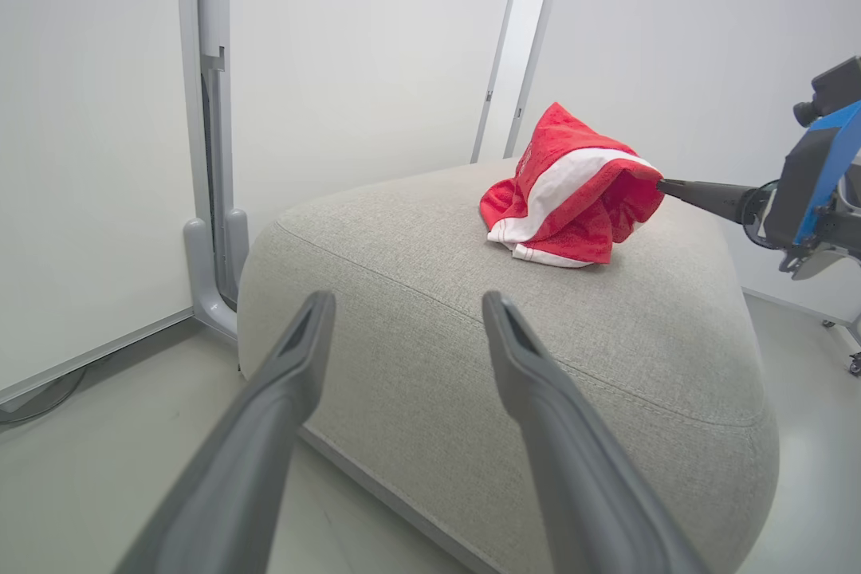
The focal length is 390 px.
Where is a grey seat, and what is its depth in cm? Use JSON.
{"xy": [639, 320], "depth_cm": 32.0}
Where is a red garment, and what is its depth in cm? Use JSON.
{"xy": [579, 196], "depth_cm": 34.0}
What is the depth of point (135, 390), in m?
0.597
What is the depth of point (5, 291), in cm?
43.7
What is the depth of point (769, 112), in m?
1.041
